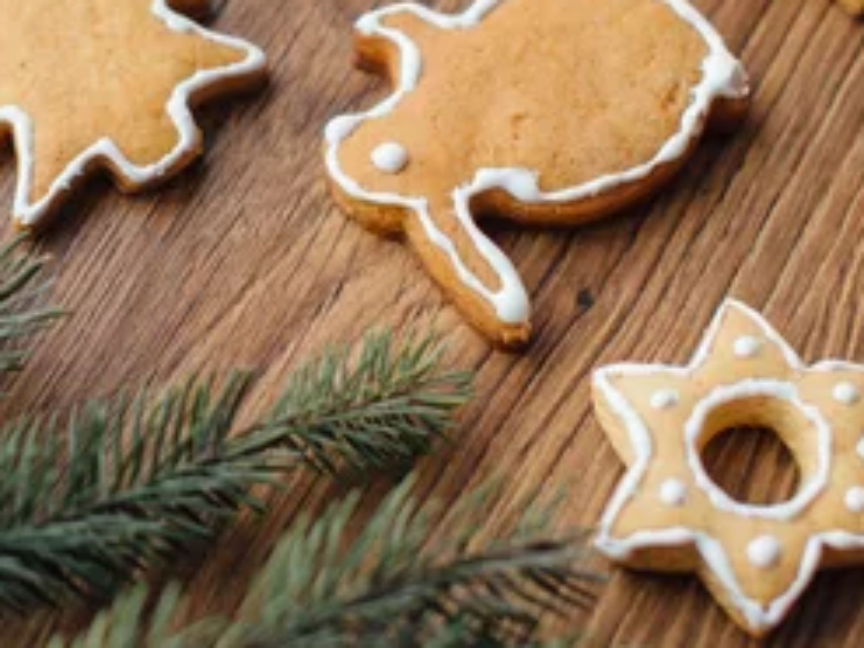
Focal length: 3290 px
Input: What's the depth to the christmas tree cookie located at 68,50?
[a] 3.142 m [b] 1.071 m [c] 0.626 m [d] 1.835 m
Output: [c] 0.626 m
Input: What's the depth to the surface at 830,495?
[a] 0.575 m [b] 0.987 m
Output: [a] 0.575 m
Input: What's the depth to the gingerbread cookie located at 526,124?
[a] 0.615 m [b] 0.222 m [c] 0.370 m [d] 1.023 m
Output: [a] 0.615 m
Input: What's the depth to the surface at 225,124?
[a] 0.095 m [b] 0.178 m [c] 0.628 m [d] 0.334 m
Output: [c] 0.628 m
Input: What's the depth to the surface at 442,366?
[a] 0.857 m [b] 1.736 m [c] 0.602 m [d] 1.219 m
Output: [c] 0.602 m
Input: What's the depth to the surface at 680,611?
[a] 0.576 m [b] 1.169 m
Output: [a] 0.576 m
